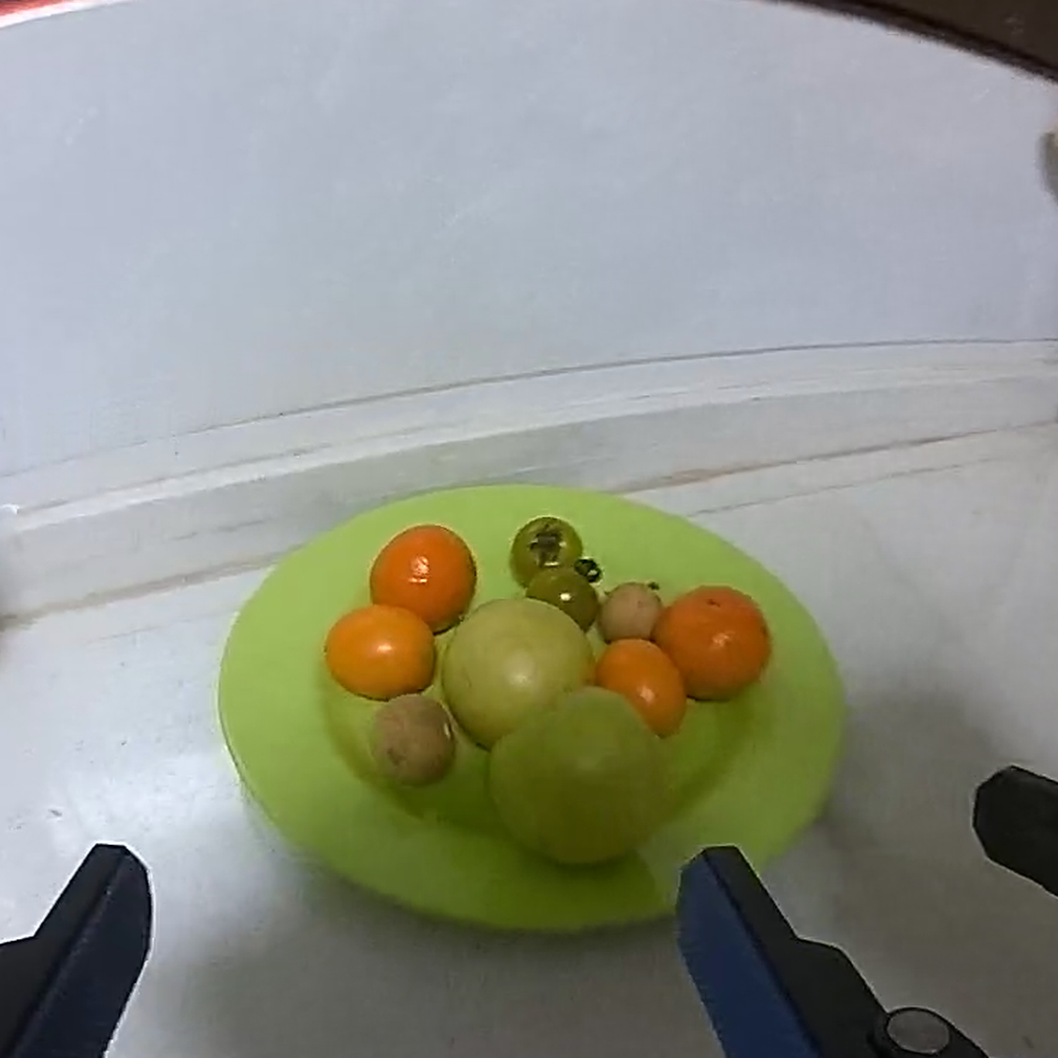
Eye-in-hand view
Along a one-metre shelf, which could you line up fewer of, end to end: the large orange at <709, 632> or the green plate at <757, 759>?
Answer: the green plate
Which direction of camera yaw, right or left, would take the large orange at <709, 632> farther from the middle of the image?
Answer: left
After a quarter turn to the left, which edge would the large orange at <709, 632> be closer to, the bottom or top?
Answer: top
